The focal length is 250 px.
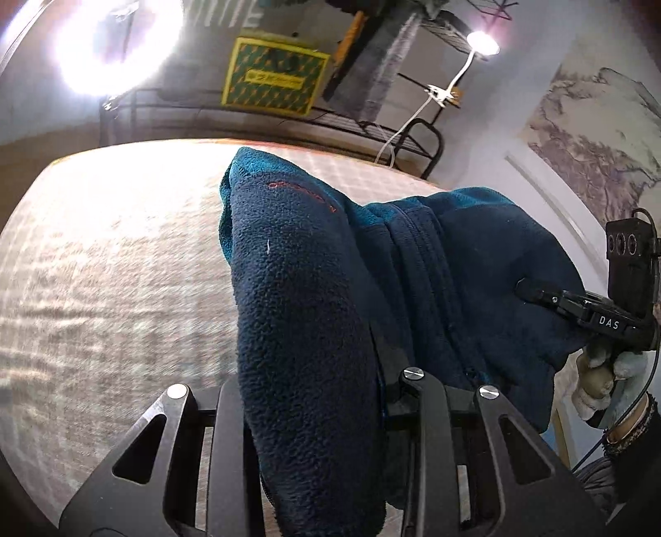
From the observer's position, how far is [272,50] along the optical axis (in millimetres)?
610

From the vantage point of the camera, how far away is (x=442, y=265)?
0.17 meters

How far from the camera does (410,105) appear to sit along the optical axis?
134.0cm

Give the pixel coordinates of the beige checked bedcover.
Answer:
(104, 289)

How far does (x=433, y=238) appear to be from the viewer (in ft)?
0.58

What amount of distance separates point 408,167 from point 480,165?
0.52 m

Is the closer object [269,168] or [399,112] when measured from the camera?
[269,168]

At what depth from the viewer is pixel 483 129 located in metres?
1.16

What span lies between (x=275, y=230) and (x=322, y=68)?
930 millimetres

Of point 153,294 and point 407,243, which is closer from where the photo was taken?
point 407,243

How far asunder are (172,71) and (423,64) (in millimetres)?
1294

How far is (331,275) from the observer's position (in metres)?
0.08

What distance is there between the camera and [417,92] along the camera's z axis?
50.01 inches

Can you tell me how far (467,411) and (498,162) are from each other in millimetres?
1486

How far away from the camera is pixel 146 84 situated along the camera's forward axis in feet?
1.94

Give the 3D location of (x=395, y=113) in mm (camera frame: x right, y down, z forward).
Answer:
(402, -937, 1371)

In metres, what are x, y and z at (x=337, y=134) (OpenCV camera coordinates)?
(0.031, -0.721, 1.309)

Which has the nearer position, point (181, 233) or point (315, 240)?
point (315, 240)
